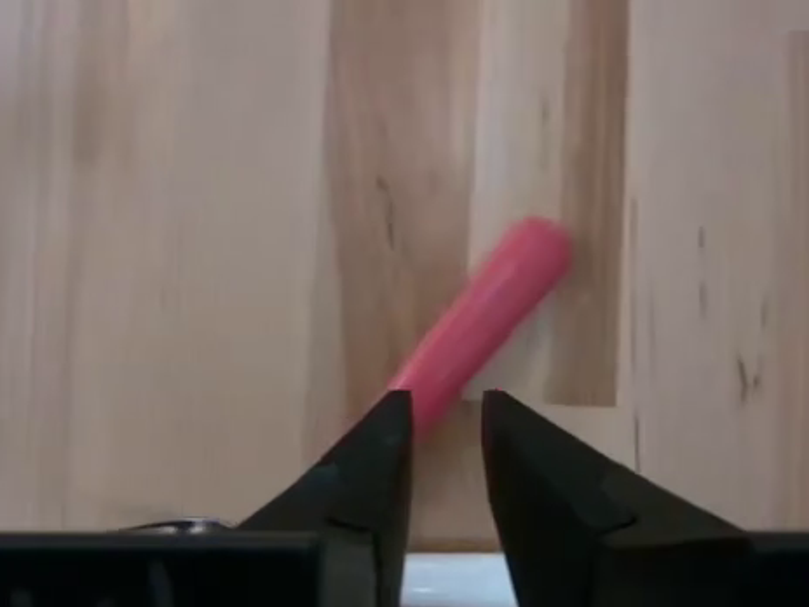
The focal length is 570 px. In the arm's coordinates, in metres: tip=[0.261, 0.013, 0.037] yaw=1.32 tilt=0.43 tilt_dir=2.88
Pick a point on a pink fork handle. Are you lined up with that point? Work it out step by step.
Pink fork handle: at (476, 327)
Where the gripper would land: (440, 404)
Error right in the image: about 0.009 m
Error up in the image: about 0.021 m
Image right, in the arm's axes = (cos(yaw), sin(yaw)) = (cos(1.32), sin(1.32)) = (0.248, 0.969)
Image up, in the arm's axes = (-sin(yaw), cos(yaw)) = (-0.969, 0.248)
Move = error right * image right + error up * image up = 0.009 * (0.248, 0.969) + 0.021 * (-0.969, 0.248) = (-0.018, 0.014) m
New position = tip + move = (0.261, 0.013) + (-0.018, 0.014) = (0.243, 0.027) m
Distance to move = sqrt((-0.018)^2 + 0.014^2) = 0.023 m
Lined up (within 0.02 m)? 0.023 >= 0.02, so no
